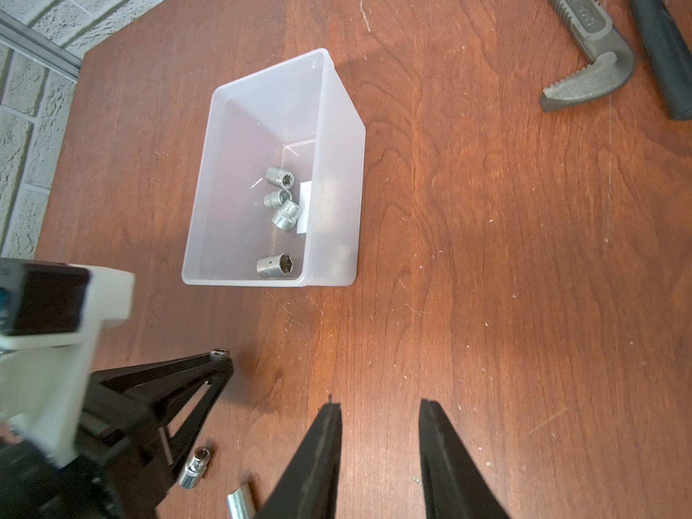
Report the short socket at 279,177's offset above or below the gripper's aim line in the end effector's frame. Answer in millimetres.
30 mm up
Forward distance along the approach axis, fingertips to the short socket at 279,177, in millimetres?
197 mm
